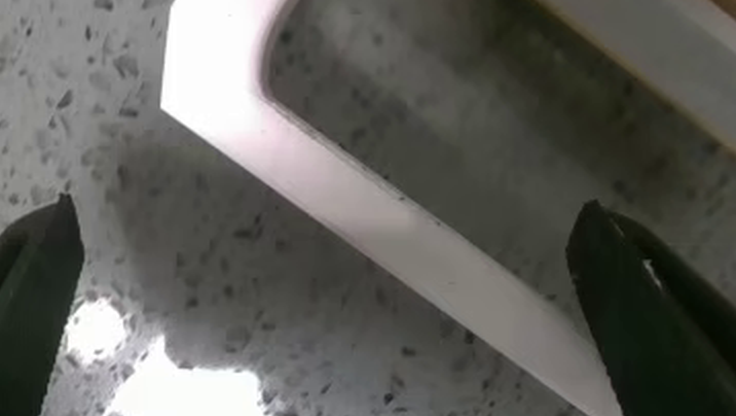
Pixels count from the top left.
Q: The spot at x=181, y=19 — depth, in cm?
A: 10.3 cm
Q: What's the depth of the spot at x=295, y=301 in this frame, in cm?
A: 14.9 cm
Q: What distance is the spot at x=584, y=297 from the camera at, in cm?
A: 12.4 cm
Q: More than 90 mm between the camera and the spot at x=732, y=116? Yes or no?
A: Yes
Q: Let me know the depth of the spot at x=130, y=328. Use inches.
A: 5.7 in
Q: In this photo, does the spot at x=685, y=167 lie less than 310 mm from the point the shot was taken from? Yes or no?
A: Yes
